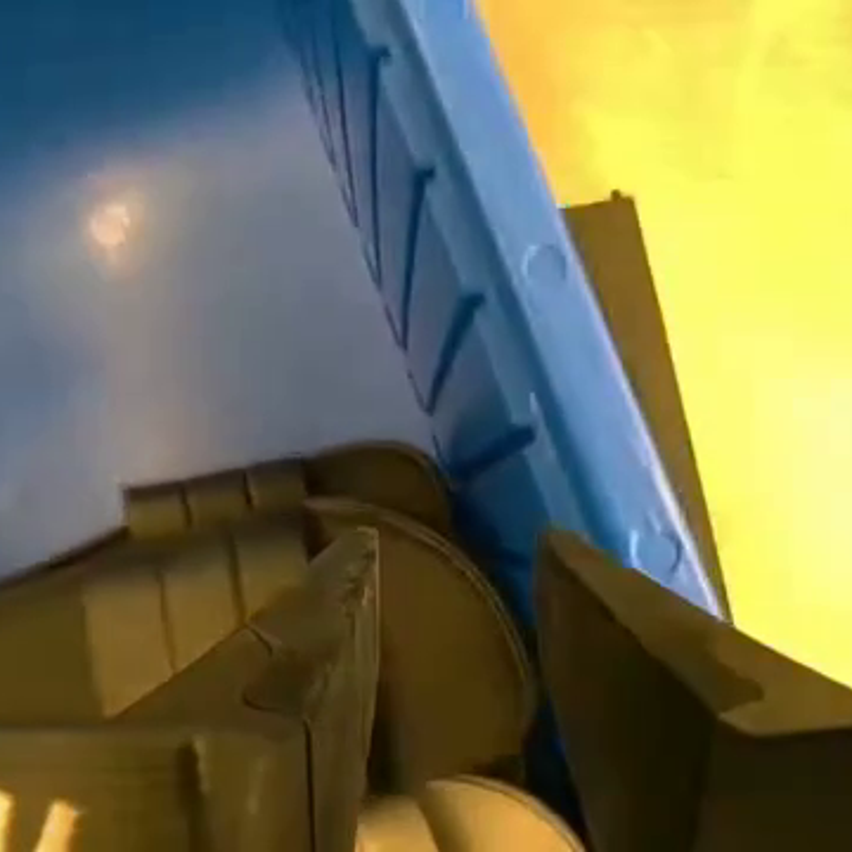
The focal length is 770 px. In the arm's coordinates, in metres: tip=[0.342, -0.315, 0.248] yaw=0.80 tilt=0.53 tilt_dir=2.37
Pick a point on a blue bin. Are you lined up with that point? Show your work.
Blue bin: pixel (10, 292)
Going straight down, the gripper lands at: (423, 559)
Gap right in the picture ≈ -0.191 m
Gap up in the picture ≈ 0.124 m
Picture right, in the arm's axes = (cos(yaw), sin(yaw)) = (cos(0.80), sin(0.80)) = (0.697, 0.717)
Picture up, in the arm's axes = (-sin(yaw), cos(yaw)) = (-0.717, 0.697)
Move = gap right × picture right + gap up × picture up = -0.191 × (0.697, 0.717) + 0.124 × (-0.717, 0.697) = (-0.222, -0.051) m
Target = tip + move = (0.342, -0.315) + (-0.222, -0.051) = (0.120, -0.366) m
Distance to move = √((-0.222)² + (-0.051)²) = 0.228 m
Lined up (within 0.02 m)? 0.228 ≥ 0.02, so no
